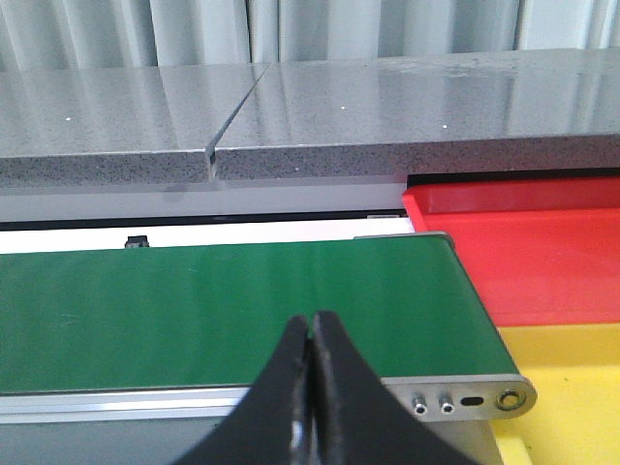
Q1. Estimate the distance between the fingertips and the yellow tray at (572, 362). Give it in centimetres.
A1. 29.6 cm

Q2. Estimate the distance between the fingertips and the red tray at (537, 241). Give it in centimetres.
A2. 44.8 cm

